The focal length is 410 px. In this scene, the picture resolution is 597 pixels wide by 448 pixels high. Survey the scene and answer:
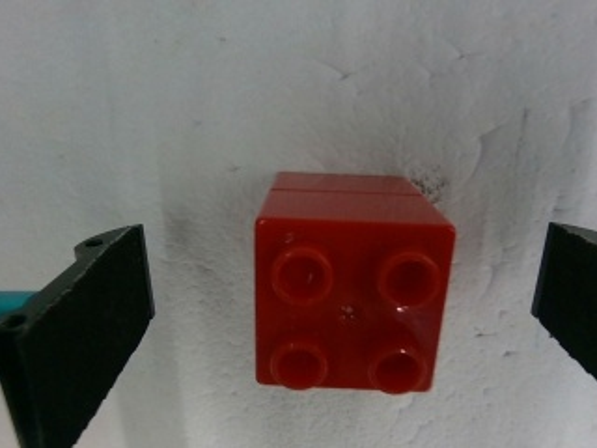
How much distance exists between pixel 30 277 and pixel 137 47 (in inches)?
2.68

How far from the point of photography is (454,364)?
11.5 centimetres

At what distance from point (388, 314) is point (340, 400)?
6.7 centimetres

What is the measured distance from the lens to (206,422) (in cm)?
12.4

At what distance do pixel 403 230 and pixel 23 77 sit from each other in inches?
3.63

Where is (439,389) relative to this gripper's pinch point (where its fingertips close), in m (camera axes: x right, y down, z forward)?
(0.033, 0.040, 0.006)

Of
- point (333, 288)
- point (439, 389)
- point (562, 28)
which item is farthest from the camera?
point (439, 389)

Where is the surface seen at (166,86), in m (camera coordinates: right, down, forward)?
(-0.030, -0.031, 0.093)

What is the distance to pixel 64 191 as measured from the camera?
3.98 inches

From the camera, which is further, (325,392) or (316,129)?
(325,392)

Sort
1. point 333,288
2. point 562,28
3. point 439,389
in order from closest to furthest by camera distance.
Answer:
1. point 333,288
2. point 562,28
3. point 439,389

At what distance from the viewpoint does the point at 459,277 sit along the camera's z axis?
0.107 m

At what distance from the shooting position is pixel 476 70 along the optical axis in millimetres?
90

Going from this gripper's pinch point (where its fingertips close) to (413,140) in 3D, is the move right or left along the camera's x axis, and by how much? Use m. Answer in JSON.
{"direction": "right", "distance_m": 0.018}

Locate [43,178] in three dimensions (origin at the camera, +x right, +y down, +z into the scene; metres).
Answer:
(-0.063, -0.011, 0.100)

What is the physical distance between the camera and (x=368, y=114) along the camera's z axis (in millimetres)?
94

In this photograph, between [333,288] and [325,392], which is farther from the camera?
[325,392]

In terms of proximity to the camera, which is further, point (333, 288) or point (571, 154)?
point (571, 154)

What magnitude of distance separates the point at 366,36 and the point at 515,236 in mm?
61

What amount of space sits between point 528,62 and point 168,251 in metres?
0.097

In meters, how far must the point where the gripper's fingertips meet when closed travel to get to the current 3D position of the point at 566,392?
0.081

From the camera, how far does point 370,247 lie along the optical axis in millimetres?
61

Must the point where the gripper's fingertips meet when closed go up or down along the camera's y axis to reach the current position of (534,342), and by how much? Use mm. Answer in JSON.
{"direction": "down", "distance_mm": 25}

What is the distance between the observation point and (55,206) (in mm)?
102

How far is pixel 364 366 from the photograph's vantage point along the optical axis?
0.221 ft

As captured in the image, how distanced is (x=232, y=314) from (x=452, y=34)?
87 millimetres

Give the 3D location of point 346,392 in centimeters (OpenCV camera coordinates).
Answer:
(1.4, 5.0, 11.9)
